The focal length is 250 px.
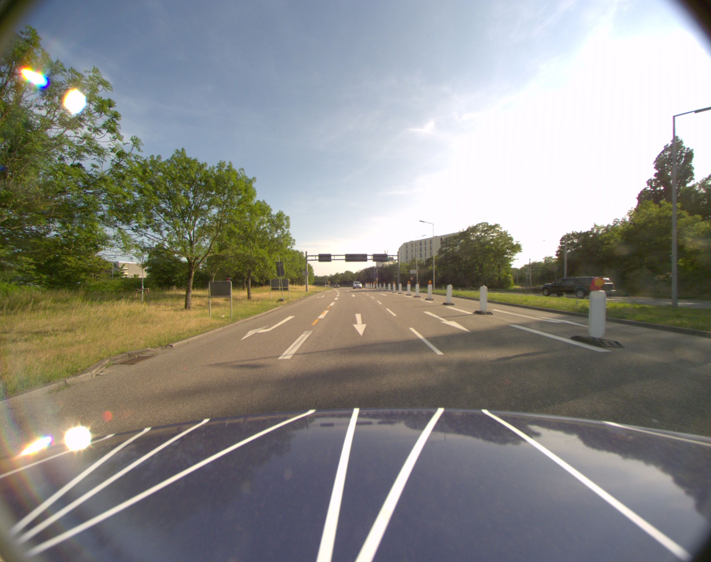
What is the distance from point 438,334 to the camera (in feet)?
25.1

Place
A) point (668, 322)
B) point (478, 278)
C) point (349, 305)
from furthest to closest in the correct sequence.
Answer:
point (478, 278) > point (349, 305) > point (668, 322)

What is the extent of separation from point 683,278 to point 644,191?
159 ft

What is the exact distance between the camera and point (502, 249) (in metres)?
45.6

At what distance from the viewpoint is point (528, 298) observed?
53.2ft

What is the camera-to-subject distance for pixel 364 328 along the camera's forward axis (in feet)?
29.5

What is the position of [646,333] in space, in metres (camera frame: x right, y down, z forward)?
(8.02, 1.36, 6.92)

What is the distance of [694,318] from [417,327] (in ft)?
30.0

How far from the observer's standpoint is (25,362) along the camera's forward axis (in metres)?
5.42

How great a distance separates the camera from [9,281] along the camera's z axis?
70.8 feet

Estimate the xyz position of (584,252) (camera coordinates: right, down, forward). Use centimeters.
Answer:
(3508, -484, 3853)

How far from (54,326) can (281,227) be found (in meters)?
18.1

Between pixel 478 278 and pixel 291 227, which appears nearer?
pixel 291 227

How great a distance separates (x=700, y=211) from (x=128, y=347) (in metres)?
58.3

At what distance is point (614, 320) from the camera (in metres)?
8.21

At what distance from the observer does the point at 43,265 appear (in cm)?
2405

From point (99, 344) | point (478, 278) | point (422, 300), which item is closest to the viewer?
point (99, 344)

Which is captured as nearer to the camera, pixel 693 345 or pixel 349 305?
pixel 693 345

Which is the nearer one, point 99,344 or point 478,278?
point 99,344

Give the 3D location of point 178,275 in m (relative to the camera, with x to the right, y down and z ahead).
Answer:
(-26.89, -1.28, 37.57)

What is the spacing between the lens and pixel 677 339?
6140 mm

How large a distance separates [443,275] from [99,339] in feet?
213

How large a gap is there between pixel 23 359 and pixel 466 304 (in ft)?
57.5
